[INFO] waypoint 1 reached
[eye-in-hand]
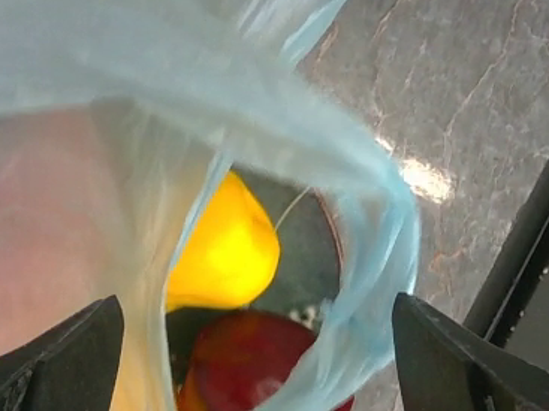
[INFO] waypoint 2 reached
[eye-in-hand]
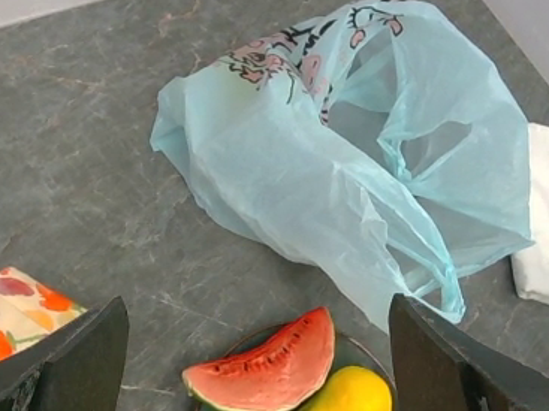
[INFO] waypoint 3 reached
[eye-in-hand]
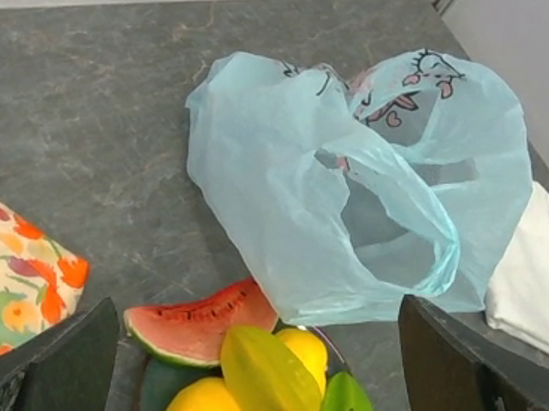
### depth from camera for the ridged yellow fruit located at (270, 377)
It's roughly 440 millimetres from the lens.

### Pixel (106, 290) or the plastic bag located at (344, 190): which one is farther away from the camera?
That's pixel (106, 290).

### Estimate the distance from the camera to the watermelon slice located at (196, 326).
Roughly 491 millimetres from the viewpoint.

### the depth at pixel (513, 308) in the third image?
696 millimetres or so.

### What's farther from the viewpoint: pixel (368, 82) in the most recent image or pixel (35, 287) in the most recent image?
Pixel (368, 82) in the most recent image lies farther out.

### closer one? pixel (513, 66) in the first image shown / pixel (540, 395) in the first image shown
Closer: pixel (540, 395) in the first image shown

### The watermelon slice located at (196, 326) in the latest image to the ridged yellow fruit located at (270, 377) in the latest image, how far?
Straight line: 85 millimetres.

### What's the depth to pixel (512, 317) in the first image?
Pixel (512, 317) in the first image sits about 393 millimetres away.

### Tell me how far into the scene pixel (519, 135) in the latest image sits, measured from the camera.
About 549 millimetres from the camera.

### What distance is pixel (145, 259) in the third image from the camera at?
I'd estimate 566 millimetres.

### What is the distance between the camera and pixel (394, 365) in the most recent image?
Pixel (394, 365) in the most recent image sits about 615 millimetres away.

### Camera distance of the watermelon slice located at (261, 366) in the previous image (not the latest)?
It's roughly 501 millimetres from the lens.

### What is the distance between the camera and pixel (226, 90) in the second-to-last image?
Somewhere near 552 millimetres.

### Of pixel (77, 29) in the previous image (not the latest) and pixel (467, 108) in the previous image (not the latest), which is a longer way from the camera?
The more distant is pixel (77, 29) in the previous image (not the latest).

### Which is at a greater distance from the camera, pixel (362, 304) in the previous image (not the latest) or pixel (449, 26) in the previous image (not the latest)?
Pixel (449, 26) in the previous image (not the latest).

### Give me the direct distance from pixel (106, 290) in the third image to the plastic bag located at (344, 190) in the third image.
Just about 245 millimetres.

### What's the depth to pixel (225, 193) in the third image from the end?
258 millimetres, roughly.

